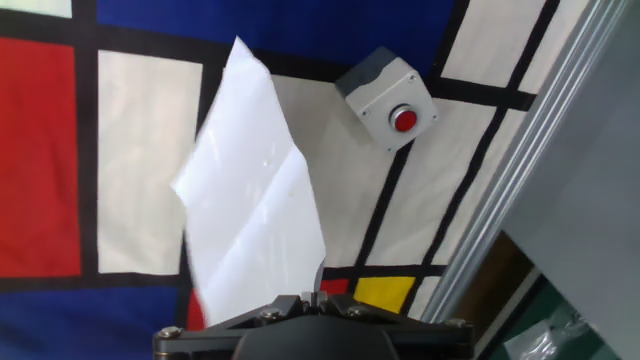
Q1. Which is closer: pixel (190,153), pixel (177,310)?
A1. Pixel (190,153)

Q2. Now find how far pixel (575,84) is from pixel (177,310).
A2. ~64.9 centimeters

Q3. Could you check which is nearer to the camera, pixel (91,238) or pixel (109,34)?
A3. Pixel (109,34)

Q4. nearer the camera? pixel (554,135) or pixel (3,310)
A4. Pixel (3,310)

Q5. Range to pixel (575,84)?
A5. ~63.6 centimeters

